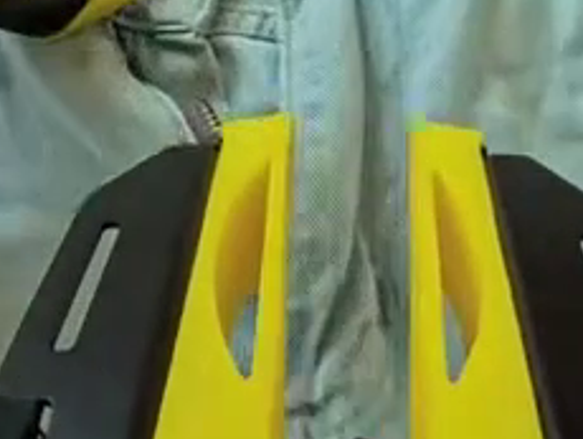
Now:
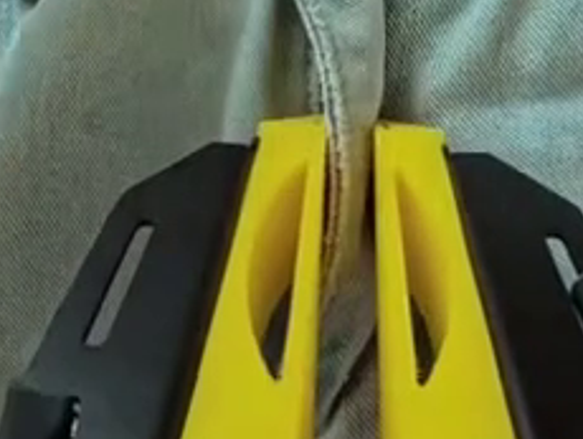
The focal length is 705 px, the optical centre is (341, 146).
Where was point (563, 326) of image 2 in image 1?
moved
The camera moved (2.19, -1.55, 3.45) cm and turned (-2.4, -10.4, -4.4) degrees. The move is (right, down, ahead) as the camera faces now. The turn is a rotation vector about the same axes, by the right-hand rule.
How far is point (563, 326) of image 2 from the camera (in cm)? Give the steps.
Same point in image 1: it moved, so can't triangulate
Depth ≈ 8.2 cm
